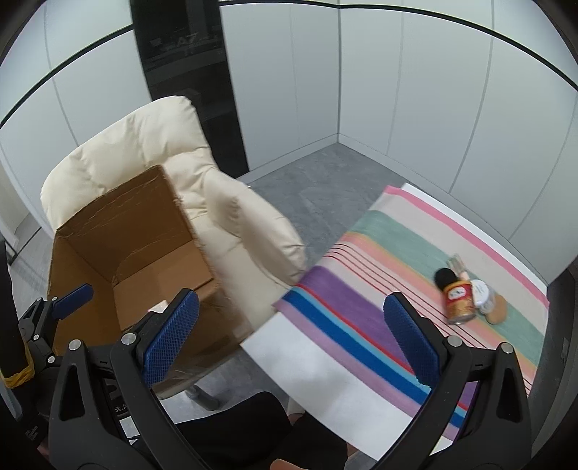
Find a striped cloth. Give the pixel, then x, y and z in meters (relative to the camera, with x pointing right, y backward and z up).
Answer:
[397,260], at (0.204, -0.385, -0.062)

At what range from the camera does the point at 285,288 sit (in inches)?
16.61

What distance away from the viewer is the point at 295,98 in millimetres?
1125

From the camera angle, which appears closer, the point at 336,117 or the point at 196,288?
the point at 196,288

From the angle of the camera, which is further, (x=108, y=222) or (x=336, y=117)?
(x=336, y=117)

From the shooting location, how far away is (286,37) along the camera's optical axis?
823 millimetres

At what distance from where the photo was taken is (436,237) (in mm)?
411

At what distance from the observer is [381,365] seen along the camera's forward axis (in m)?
0.268

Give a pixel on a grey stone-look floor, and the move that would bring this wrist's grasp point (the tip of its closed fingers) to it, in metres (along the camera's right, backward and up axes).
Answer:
(318, 181), offset (0.165, -1.154, 0.311)

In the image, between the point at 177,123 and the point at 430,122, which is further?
the point at 430,122

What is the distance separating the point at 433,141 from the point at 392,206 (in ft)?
2.732

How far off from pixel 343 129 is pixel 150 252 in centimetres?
146.3

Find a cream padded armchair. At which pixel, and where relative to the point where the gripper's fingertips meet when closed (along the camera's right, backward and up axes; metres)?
[145, 156], offset (-0.386, -0.348, 0.227)

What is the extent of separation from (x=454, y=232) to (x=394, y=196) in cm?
17.4

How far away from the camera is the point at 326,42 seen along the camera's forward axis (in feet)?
3.153

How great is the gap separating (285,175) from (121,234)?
1.069 meters

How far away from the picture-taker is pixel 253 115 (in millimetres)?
1043

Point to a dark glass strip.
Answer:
(188, 72)

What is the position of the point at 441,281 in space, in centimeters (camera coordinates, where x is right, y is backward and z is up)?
(28.0, -33.5, -10.0)

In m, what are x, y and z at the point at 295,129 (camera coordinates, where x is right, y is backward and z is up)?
(0.034, -1.273, 0.605)

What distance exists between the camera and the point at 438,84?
0.737 meters

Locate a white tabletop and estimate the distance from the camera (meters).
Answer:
[325, 391], 0.254 meters
